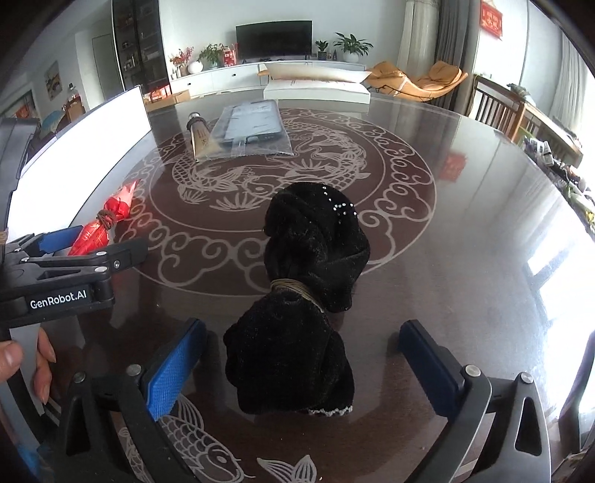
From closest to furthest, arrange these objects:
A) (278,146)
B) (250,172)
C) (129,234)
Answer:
1. (129,234)
2. (250,172)
3. (278,146)

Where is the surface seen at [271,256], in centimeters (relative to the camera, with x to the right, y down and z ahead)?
(-1.4, 0.1, 10.9)

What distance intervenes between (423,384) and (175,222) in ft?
0.639

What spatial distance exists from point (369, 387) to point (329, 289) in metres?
0.055

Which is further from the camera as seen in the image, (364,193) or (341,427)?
(364,193)

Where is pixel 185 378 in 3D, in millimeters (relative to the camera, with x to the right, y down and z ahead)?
(-51, 54, 80)

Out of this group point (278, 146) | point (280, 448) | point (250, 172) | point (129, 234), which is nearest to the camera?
point (280, 448)

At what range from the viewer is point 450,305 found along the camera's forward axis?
12.1 cm

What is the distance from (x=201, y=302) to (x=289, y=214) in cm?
7.3

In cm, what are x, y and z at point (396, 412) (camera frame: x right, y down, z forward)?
(4.7, 7.9, 8.7)

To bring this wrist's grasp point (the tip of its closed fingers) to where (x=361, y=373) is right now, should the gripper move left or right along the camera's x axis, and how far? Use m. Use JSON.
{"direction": "right", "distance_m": 0.029}

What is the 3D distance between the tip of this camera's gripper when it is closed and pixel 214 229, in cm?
8.9

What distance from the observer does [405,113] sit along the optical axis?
34.6cm

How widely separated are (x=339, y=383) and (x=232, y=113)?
1.167ft

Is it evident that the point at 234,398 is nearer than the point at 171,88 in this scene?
Yes

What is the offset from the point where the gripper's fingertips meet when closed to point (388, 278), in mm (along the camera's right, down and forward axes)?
(53, -22, 5)

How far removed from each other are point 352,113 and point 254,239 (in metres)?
0.297

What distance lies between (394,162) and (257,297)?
199 millimetres

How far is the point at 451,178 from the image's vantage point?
0.211 metres

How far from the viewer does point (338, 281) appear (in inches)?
3.98

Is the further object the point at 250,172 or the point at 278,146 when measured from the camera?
the point at 278,146

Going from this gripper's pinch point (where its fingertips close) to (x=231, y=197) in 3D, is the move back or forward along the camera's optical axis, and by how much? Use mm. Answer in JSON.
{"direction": "forward", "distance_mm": 50}

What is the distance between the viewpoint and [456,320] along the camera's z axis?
0.115m

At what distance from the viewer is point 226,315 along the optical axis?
0.392ft

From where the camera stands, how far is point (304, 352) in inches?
2.83

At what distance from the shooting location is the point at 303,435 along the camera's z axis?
3.25 inches

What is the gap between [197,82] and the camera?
2008 millimetres
